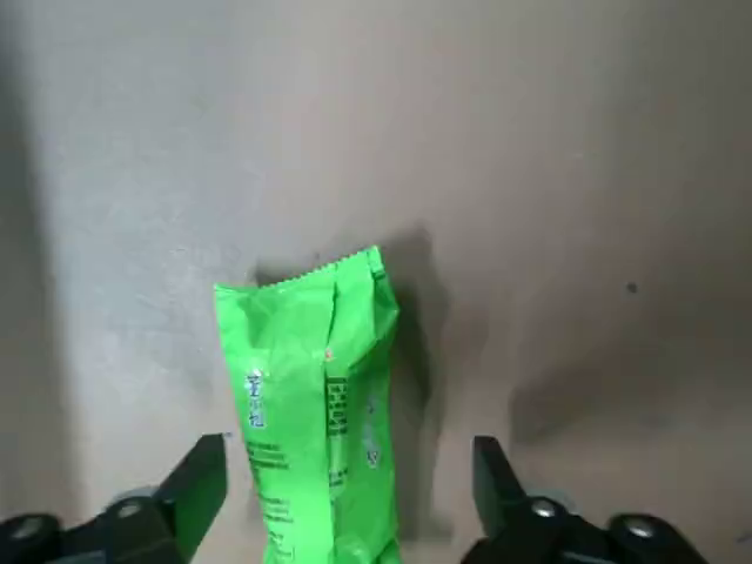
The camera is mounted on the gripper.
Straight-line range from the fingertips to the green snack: 41 millimetres.
